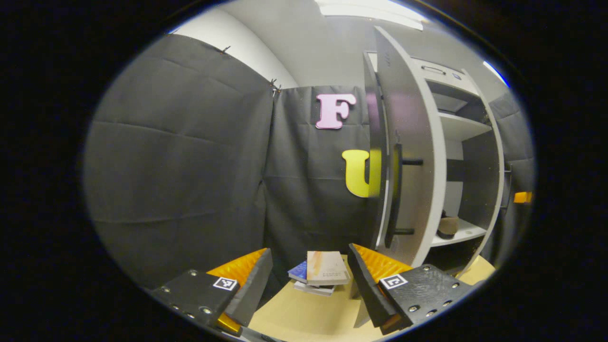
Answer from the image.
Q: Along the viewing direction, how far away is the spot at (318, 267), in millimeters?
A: Approximately 588 millimeters.
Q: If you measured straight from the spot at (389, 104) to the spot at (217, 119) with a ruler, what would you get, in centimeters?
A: Approximately 75.2 centimeters.
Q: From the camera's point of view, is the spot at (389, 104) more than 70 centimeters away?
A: No.
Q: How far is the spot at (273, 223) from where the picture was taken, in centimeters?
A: Approximately 95.4 centimeters.
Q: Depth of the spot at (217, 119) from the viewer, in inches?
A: Approximately 25.2 inches.
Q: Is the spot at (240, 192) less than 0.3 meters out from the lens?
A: No.
